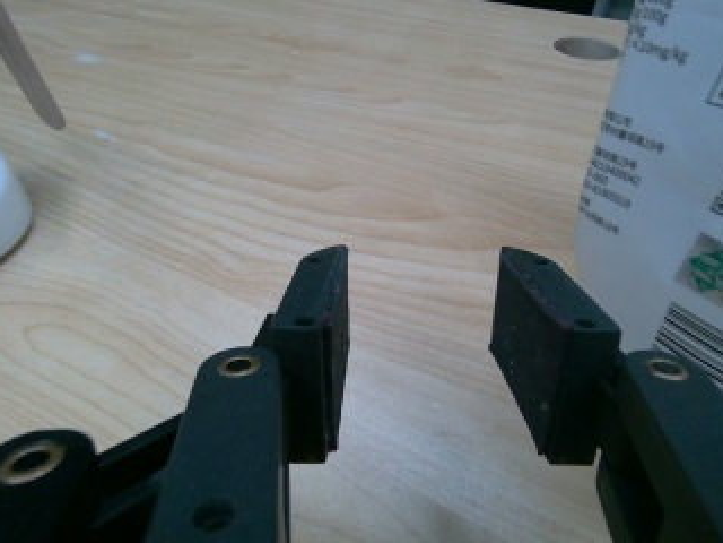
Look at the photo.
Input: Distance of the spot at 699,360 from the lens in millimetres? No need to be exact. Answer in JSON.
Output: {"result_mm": 112}
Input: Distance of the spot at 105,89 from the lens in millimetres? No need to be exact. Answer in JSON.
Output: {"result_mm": 320}
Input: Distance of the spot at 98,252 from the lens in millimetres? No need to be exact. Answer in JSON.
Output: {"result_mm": 204}
